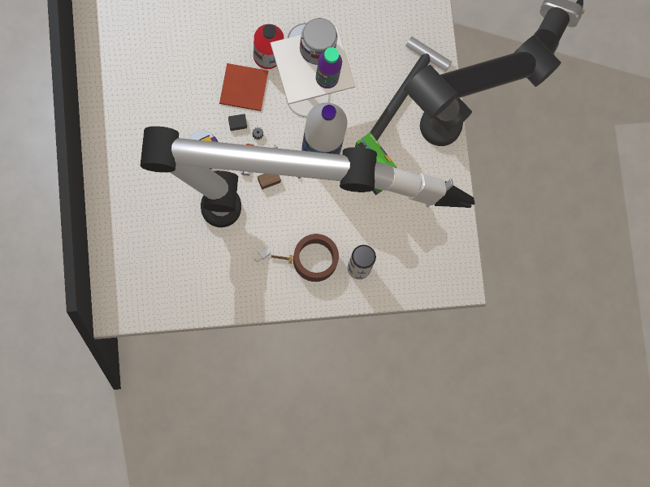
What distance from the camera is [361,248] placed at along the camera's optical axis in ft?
11.16

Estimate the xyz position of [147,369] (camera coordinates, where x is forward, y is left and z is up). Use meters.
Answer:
(4.330, 0.487, -0.347)

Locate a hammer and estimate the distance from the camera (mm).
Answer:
[400,95], 3595 mm

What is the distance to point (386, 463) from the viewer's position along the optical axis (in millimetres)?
4314

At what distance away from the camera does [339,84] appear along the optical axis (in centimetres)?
337.6

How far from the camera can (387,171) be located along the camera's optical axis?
10.372ft

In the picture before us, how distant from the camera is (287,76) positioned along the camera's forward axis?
3.37 metres

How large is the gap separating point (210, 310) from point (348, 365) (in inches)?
37.34

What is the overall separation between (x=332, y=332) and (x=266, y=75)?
1014mm

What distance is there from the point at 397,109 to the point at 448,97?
1.761 ft

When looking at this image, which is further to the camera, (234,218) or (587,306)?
(587,306)

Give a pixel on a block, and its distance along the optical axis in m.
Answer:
(268, 180), 3.533 m

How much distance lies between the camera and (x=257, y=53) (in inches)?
139.21

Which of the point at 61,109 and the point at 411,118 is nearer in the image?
the point at 61,109

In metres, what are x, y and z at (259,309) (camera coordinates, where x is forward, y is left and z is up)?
(3.498, 0.145, -0.147)

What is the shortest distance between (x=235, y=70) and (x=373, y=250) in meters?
0.55

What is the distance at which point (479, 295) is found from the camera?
139.15 inches

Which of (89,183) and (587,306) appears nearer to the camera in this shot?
(89,183)

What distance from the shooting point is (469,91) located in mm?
3130
